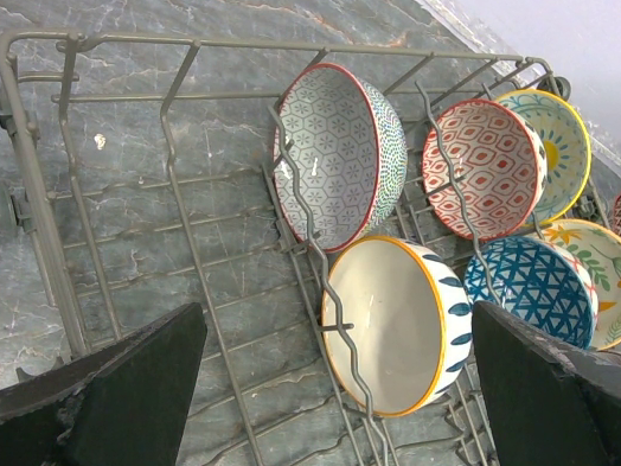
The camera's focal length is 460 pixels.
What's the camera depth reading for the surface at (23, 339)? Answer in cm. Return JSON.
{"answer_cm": 25.7}
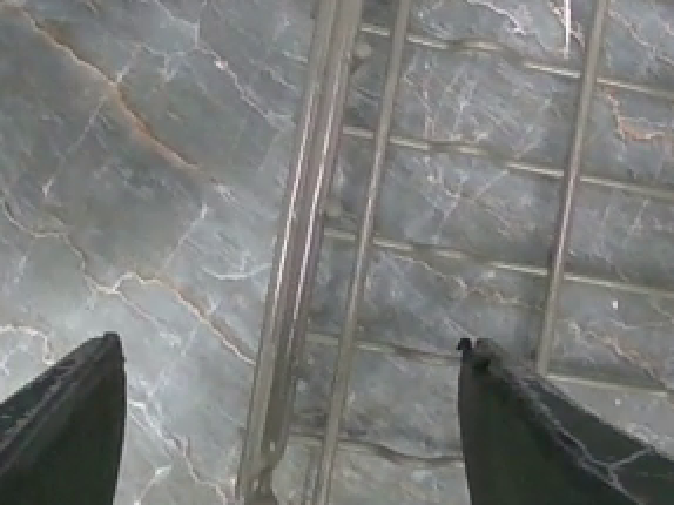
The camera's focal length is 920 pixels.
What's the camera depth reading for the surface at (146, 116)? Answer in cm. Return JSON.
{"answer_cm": 25.6}
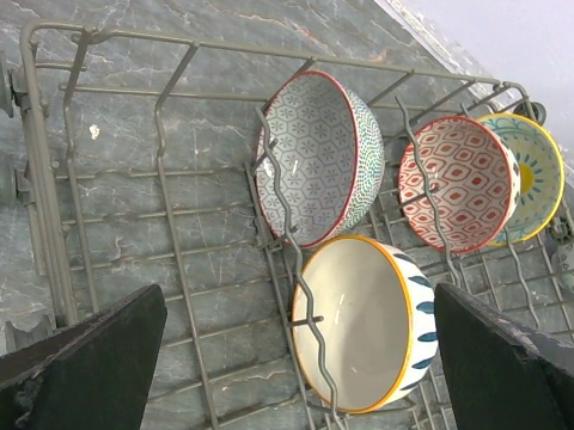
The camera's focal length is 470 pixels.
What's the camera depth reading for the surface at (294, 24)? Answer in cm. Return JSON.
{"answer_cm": 44.9}
